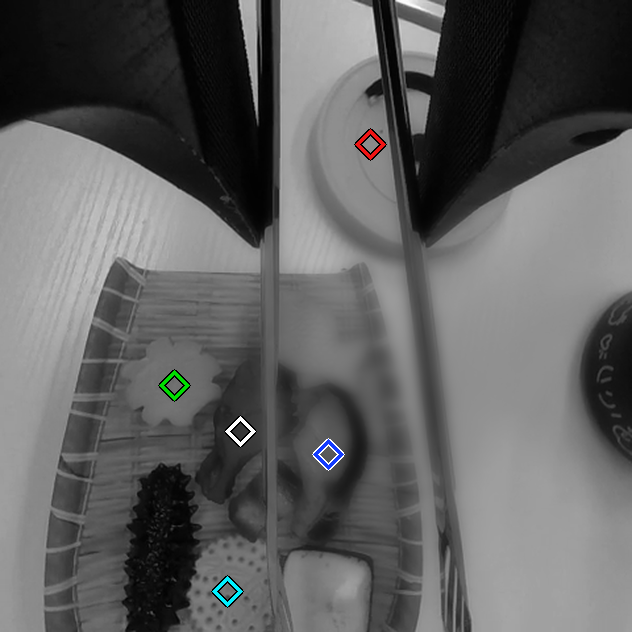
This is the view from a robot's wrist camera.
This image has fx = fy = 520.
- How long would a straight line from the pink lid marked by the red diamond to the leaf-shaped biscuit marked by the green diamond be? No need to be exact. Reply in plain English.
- The pink lid marked by the red diamond and the leaf-shaped biscuit marked by the green diamond are 7 inches apart.
